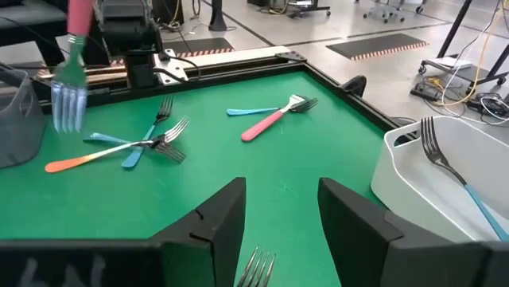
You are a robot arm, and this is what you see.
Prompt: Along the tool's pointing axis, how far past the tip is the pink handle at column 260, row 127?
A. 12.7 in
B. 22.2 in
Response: A

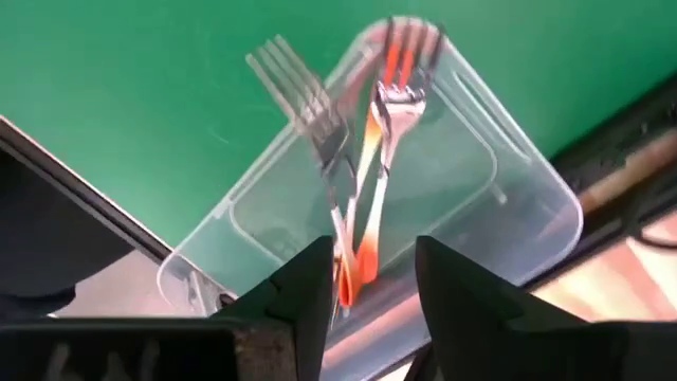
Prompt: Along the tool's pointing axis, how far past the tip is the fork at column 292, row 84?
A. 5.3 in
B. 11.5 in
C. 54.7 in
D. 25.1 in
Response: A

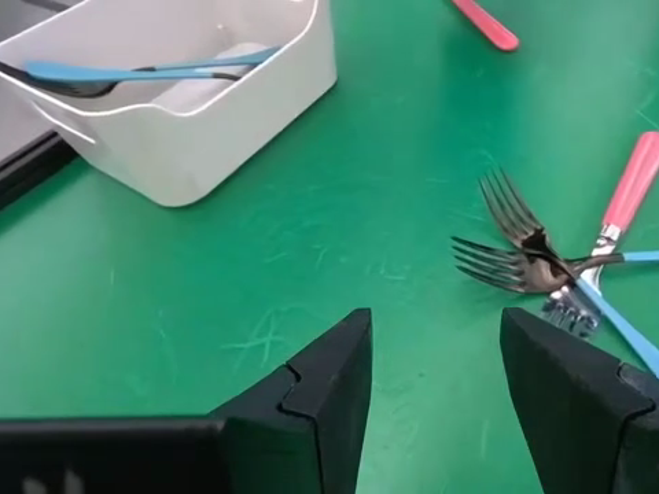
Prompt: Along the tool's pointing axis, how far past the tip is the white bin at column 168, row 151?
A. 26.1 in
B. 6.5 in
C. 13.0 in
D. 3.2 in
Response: B

